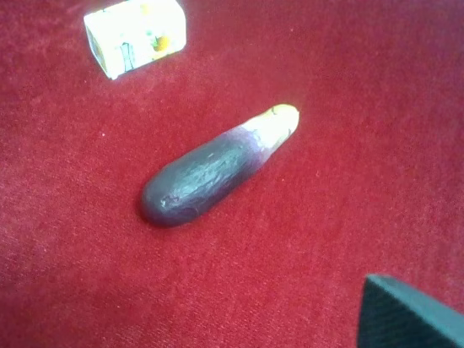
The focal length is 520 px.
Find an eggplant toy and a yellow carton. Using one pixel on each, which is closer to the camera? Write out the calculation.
Eggplant toy: pixel (216, 172), depth ≈ 36.6 cm
Yellow carton: pixel (135, 33), depth ≈ 43.5 cm
Comparison: 36.6 < 43.5
Closer: eggplant toy
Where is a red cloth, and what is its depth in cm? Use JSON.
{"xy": [25, 252], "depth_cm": 38.0}
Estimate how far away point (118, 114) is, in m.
0.439
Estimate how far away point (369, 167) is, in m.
0.413
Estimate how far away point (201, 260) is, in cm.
37.6
